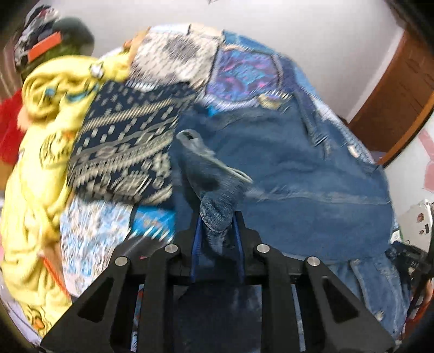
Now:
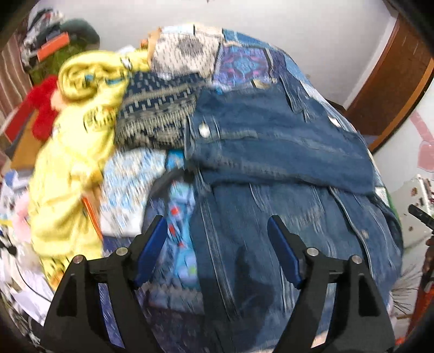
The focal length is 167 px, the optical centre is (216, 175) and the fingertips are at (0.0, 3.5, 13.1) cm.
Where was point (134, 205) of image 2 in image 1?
[94, 274]
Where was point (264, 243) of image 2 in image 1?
out of view
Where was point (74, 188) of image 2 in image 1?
[30, 242]
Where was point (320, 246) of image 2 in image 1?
out of view
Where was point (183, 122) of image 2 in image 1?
[156, 160]
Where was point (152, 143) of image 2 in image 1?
[111, 195]
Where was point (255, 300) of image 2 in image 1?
out of view
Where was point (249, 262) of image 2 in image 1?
out of view
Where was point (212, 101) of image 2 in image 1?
[199, 129]
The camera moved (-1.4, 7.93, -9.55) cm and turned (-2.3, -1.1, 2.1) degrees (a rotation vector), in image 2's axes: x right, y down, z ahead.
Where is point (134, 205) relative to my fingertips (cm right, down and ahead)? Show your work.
Same point in image 1: (94, 274)
Lens distortion: too large to triangulate
Estimated depth ≈ 23.9 cm
Right of the camera ≈ -13.2 cm
Down from the camera ≈ 4.8 cm
From the fingertips = (right, down, depth) - fingertips = (-13.2, 4.8, 23.9) - (0.0, 3.5, 13.1) = (-13.2, 1.3, 10.8) cm
Between the fingers? no
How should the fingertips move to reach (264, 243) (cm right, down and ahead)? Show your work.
Same point in image 1: out of view, so can't triangulate
Estimated depth ≈ 17.1 cm
Right of the camera ≈ 5.3 cm
Down from the camera ≈ 7.7 cm
From the fingertips = (right, down, depth) - fingertips = (5.3, 7.7, 17.1) - (0.0, 3.5, 13.1) = (5.3, 4.2, 4.0) cm
Between the fingers? no
